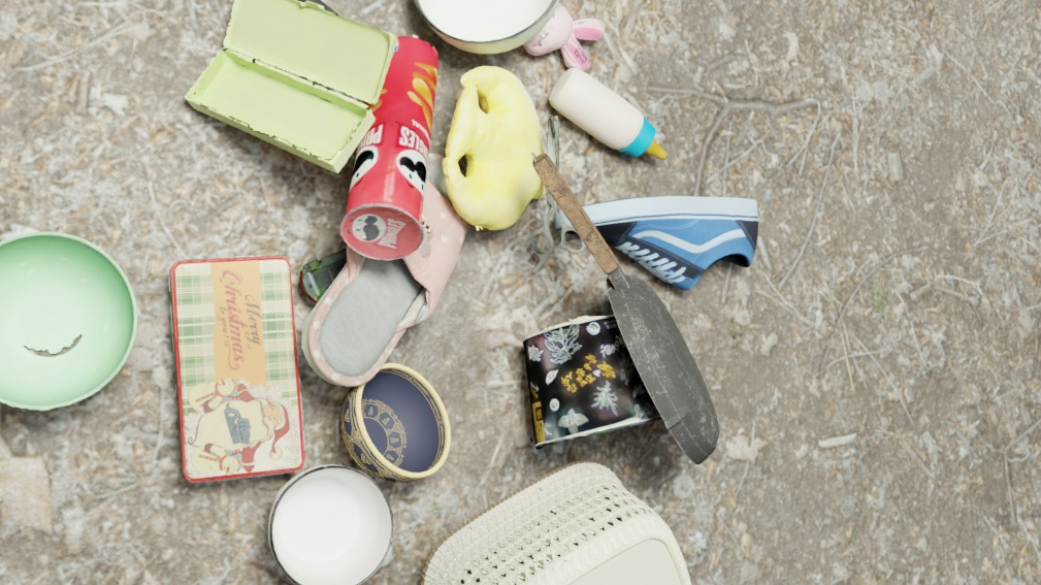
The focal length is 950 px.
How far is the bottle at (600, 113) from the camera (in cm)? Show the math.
Edges: (556, 82), (666, 157)
True span across the line of sight ≈ 14.4 cm
Apparent span = √((666 − 556)² + (157 − 82)²) = 133 px
Distance = focal length × true span / apparent span = 950 × 14.4 / 133 = 102.9 cm
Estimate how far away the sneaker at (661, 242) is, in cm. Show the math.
Edges: (583, 208), (758, 208)
True span across the line of sight ≈ 18.6 cm
Apparent span = 758 − 583 = 175 px
Distance = focal length × true span / apparent span = 950 × 18.6 / 175 = 101.0 cm
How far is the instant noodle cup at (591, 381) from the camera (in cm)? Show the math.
Edges: (535, 443), (658, 414)
True span across the line of sight ≈ 12.7 cm
Apparent span = √((658 − 535)² + (443 − 414)²) = 126 px
Distance = focal length × true span / apparent span = 950 × 12.7 / 126 = 95.8 cm
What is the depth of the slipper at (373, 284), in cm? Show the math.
Edges: (454, 209), (311, 368)
True span across the line of sight ≈ 20.4 cm
Apparent span = √((454 − 311)² + (368 − 209)²) = 214 px
Distance = focal length × true span / apparent span = 950 × 20.4 / 214 = 90.6 cm
